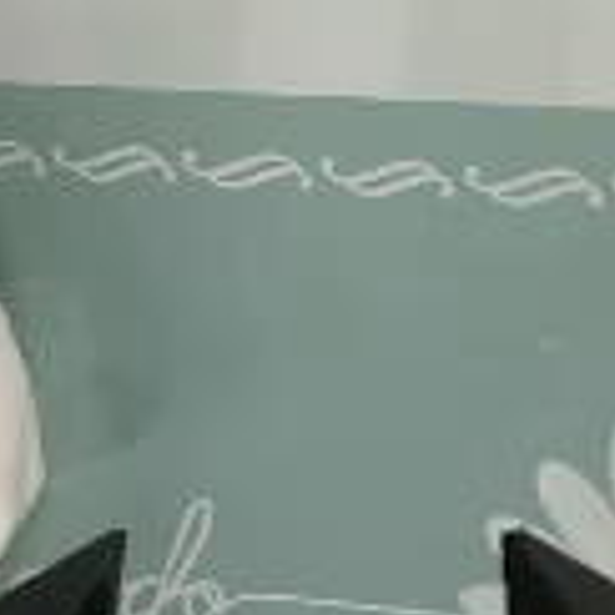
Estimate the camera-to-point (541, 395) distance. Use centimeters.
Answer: 29.4
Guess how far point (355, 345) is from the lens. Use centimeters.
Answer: 30.0
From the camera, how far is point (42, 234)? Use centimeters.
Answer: 30.7
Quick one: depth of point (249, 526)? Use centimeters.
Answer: 31.5
